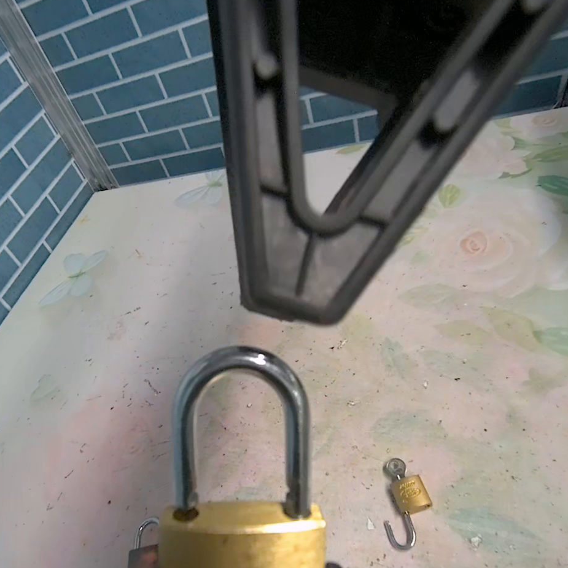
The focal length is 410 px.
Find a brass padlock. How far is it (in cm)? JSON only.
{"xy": [242, 554], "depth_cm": 8.4}
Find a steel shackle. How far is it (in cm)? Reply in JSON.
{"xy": [198, 377], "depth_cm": 8.7}
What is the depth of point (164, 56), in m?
0.607
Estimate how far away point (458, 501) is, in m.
0.273
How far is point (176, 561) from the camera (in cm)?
8.7
